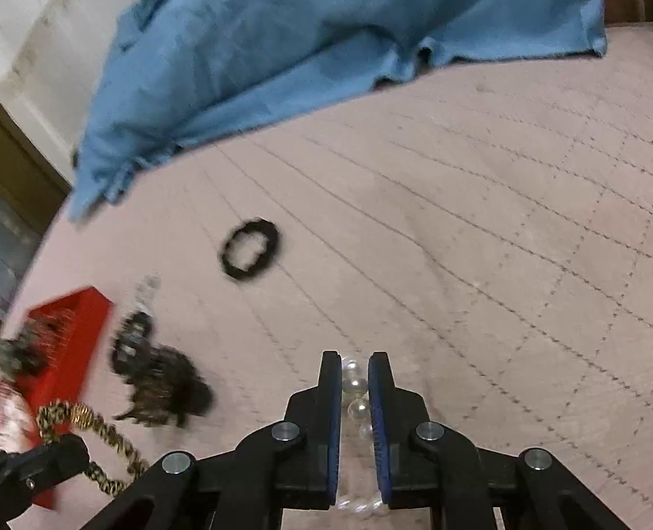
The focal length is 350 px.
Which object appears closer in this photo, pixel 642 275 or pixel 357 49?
pixel 642 275

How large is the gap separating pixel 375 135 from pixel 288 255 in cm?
13.7

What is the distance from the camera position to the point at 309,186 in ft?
0.954

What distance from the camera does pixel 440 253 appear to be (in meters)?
0.191

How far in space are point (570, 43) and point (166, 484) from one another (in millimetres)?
452

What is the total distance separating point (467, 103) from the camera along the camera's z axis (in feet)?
0.881

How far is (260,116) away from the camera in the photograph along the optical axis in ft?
1.440

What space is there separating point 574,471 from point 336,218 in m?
0.213

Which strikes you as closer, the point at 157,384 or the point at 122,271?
the point at 157,384

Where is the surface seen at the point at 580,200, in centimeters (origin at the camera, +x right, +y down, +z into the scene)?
(14.6, -3.8, 16.3)

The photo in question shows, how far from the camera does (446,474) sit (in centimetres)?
6.1

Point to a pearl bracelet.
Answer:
(356, 410)

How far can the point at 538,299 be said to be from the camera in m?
0.147

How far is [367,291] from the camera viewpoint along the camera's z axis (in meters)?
0.199

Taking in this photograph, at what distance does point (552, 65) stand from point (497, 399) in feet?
1.052

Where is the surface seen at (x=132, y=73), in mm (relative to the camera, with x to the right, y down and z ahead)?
(-381, -368, 533)

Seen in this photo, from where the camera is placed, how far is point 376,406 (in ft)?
0.297

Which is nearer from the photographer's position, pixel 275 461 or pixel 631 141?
pixel 275 461
